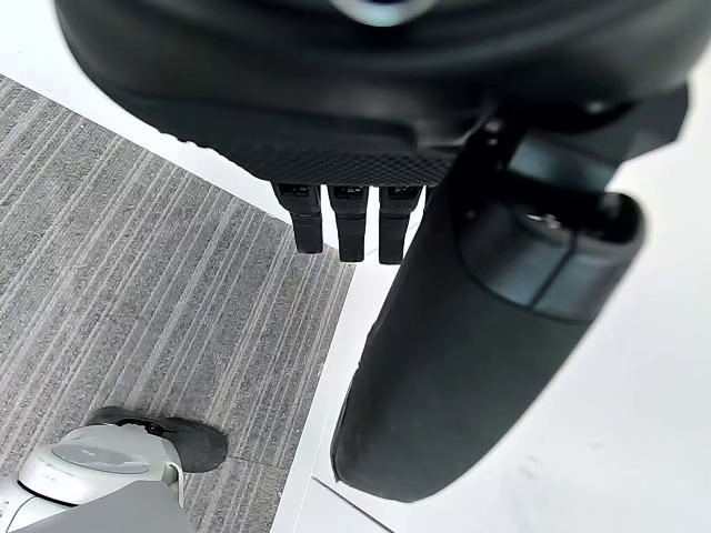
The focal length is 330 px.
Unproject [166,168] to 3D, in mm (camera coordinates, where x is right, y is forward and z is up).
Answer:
(-372, 599, 206)

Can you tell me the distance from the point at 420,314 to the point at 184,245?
0.634 metres

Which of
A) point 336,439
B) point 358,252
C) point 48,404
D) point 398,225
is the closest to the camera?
point 336,439

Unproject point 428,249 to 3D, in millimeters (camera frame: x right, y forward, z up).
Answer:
(9, 54, 5)

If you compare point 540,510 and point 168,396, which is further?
point 168,396

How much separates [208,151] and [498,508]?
62.9cm

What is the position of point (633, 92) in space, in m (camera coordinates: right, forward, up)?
(0.035, 0.044, 0.025)

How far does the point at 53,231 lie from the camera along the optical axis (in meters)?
0.499

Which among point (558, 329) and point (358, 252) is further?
point (358, 252)

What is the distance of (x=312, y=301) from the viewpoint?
682 millimetres

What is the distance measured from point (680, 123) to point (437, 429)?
0.212ft

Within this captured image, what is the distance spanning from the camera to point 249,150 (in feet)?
0.196

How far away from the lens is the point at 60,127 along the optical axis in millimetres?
532

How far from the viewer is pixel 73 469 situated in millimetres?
265

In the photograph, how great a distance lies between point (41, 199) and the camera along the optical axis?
0.500 m

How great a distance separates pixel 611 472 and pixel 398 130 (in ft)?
0.817

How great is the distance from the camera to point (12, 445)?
0.427 metres

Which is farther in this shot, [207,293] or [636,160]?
[207,293]

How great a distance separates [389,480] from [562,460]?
21.0 cm

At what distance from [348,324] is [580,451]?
1.543 feet

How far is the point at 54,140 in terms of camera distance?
1.722 feet

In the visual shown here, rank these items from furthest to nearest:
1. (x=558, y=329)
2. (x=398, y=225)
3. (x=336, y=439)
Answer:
1. (x=398, y=225)
2. (x=336, y=439)
3. (x=558, y=329)

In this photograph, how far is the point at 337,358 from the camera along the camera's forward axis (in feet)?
2.060
